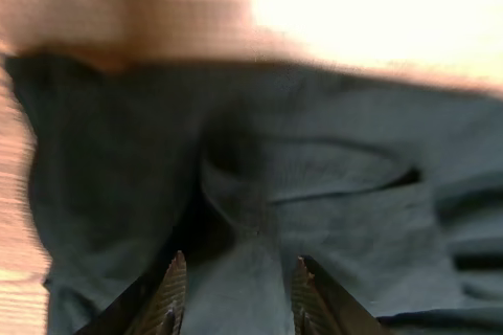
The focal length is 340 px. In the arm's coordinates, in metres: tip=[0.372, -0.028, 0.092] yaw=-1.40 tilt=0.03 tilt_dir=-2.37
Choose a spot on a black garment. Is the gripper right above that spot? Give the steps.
Black garment: pixel (401, 181)
Where the gripper would land: (236, 125)
Offset right in the picture ~ 0.097 m
Offset up in the picture ~ -0.035 m
Picture right, in the arm's axes = (cos(yaw), sin(yaw)) = (cos(-1.40), sin(-1.40)) = (0.170, -0.985)
Picture up, in the arm's axes = (-sin(yaw), cos(yaw)) = (0.985, 0.170)
Move = offset right * picture right + offset up * picture up = 0.097 * (0.170, -0.985) + (-0.035) * (0.985, 0.170) = (-0.018, -0.101) m
Target = tip + move = (0.372, -0.028) + (-0.018, -0.101) = (0.354, -0.129) m
Distance to move = sqrt((-0.018)**2 + (-0.101)**2) = 0.103 m
Lined up (within 0.02 m)? 0.103 >= 0.02, so no
